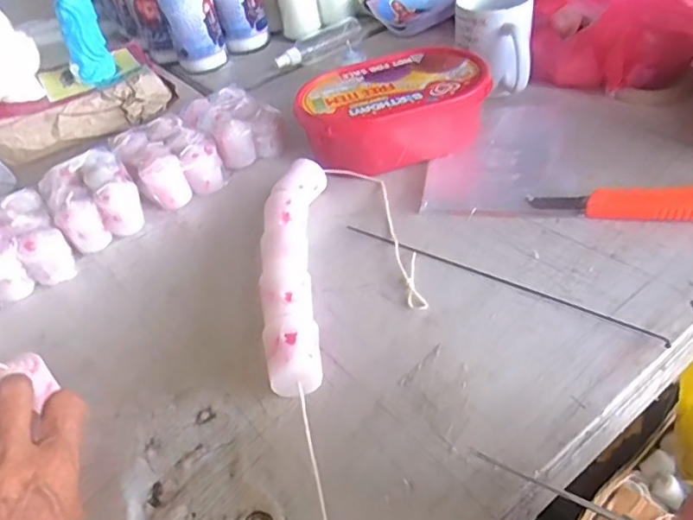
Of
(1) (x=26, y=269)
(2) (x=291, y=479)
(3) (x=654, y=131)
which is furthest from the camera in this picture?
(3) (x=654, y=131)

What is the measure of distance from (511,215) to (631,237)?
0.093 meters

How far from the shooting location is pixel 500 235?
0.456 meters

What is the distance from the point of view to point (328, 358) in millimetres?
388

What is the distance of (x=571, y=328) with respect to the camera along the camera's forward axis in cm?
37.8

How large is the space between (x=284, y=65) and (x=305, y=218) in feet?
1.304

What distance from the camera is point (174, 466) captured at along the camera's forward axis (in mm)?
352

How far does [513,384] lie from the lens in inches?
13.96

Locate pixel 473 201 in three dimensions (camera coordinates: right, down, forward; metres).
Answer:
(0.112, -0.051, 0.485)

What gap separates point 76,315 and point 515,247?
0.363 metres

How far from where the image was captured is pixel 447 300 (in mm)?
410

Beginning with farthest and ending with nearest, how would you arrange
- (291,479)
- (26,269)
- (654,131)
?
(654,131) → (26,269) → (291,479)

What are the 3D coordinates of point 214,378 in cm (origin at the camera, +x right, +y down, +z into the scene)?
(-9.3, 8.4, 39.2)

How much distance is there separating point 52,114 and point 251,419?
0.508 m

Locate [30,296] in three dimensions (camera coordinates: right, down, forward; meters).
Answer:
(-0.279, 0.032, 0.489)

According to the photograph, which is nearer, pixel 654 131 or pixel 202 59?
pixel 654 131

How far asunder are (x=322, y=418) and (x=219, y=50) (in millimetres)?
658

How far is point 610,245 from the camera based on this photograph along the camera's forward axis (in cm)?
42.5

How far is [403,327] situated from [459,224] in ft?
0.394

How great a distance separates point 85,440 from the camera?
0.370 m

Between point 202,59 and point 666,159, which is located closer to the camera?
point 666,159

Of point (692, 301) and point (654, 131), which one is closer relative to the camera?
point (692, 301)

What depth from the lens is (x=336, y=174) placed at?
542mm
